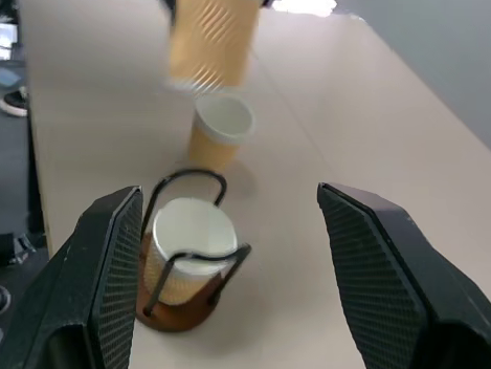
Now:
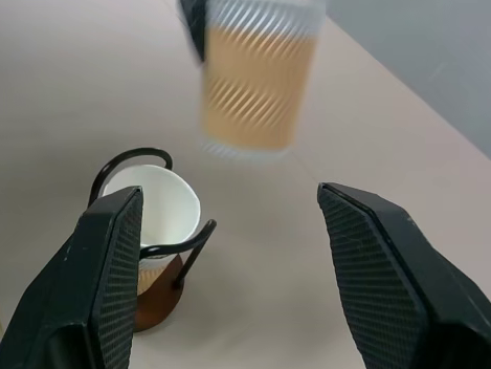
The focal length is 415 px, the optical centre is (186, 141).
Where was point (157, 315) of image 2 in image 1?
[191, 321]
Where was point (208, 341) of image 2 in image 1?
[234, 354]
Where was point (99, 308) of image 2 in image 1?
on the gripper
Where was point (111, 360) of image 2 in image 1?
on the gripper
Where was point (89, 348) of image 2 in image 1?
on the gripper
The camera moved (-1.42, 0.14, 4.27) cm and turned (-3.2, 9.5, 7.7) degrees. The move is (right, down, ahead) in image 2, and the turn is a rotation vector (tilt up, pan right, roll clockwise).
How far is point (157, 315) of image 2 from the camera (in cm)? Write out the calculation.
Match in image 1: (191, 321)
Lens distortion: small
With the camera's turn undone = (191, 321) rotated by (3.2, -9.5, -7.7) degrees = (145, 298)
Shift in y = 298 - 315 = -17 px
Pixels from centre = 298 - 141 = 157 px
Depth = (focal length · move down - pixels from centre · move ahead) / shift = (415 · 0.14 - 157 · 4.27) / (-17) = (58.1 - 670.39) / (-17) = -612.29 / (-17) = 36.0 cm
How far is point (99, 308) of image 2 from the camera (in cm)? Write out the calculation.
Match in image 1: it moves with the camera, so can't triangulate
Estimated depth ≈ 6.3 cm
